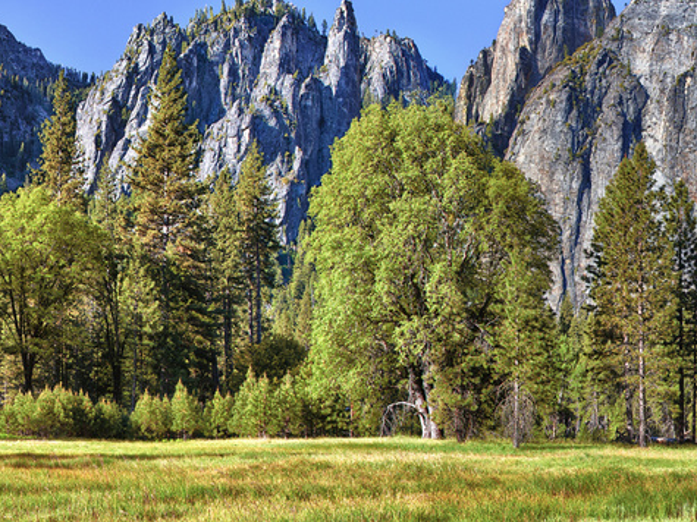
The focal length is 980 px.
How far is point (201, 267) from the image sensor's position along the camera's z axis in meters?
57.3

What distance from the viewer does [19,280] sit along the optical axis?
44528 millimetres

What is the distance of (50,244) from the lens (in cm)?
4496

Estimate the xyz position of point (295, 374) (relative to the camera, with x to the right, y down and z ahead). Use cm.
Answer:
(-243, 487, 4250)

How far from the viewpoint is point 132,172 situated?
59836 mm

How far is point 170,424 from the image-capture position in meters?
37.5

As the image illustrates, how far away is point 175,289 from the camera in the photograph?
5328 cm

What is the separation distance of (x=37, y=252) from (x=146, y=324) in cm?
793

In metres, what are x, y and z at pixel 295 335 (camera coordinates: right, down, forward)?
(-4.50, 5.87, 78.55)

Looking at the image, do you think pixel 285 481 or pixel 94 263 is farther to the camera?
pixel 94 263

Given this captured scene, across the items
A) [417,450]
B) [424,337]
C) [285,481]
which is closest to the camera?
[285,481]

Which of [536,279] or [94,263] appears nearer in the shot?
[536,279]

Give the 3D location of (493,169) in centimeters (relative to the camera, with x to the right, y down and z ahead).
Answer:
(482, -325, 3646)

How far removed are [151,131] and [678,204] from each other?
3037 cm

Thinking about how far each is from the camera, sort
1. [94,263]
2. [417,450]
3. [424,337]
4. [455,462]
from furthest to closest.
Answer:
1. [94,263]
2. [424,337]
3. [417,450]
4. [455,462]

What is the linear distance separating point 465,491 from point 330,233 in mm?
20145

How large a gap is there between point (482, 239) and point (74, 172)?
39654 millimetres

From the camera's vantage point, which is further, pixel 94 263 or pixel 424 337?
pixel 94 263

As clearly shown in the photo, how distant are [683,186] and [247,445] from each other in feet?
129

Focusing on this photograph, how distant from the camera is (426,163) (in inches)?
1343

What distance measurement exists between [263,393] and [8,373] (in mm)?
22514

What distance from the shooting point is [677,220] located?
60.5 meters

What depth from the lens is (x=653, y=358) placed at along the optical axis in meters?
52.1
